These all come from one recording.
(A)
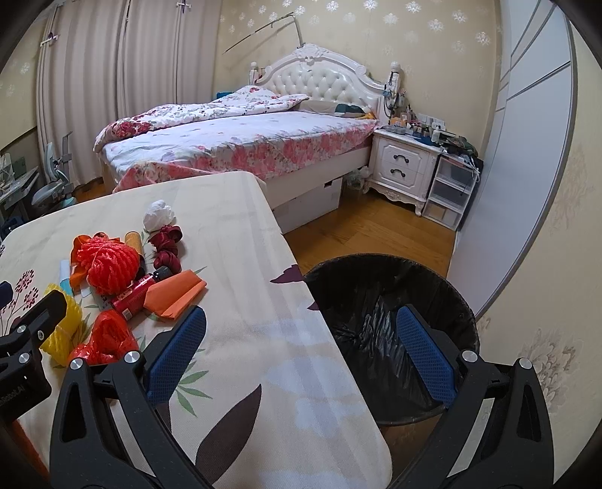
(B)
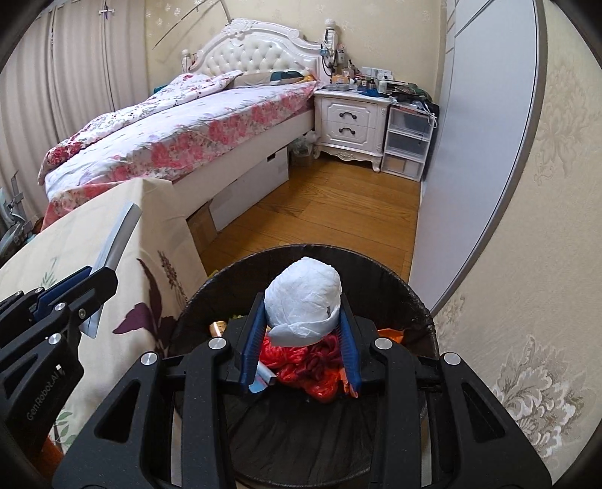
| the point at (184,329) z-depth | 22.4 cm |
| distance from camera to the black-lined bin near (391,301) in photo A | 35.7 cm |
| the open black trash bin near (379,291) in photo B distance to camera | 25.3 cm |
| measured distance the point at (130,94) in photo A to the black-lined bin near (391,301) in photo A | 310.6 cm |
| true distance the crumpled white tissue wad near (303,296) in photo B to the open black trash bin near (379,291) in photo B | 18.3 cm |
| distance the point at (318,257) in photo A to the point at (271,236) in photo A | 95.8 cm |
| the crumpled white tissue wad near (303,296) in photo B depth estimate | 9.7 cm |
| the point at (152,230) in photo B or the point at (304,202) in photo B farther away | The point at (304,202) in photo B |
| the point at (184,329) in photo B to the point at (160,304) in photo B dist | 4.9 cm |
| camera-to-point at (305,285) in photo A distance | 22.0 cm |
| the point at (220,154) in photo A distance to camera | 72.6 cm |
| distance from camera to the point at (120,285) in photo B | 16.1 cm |
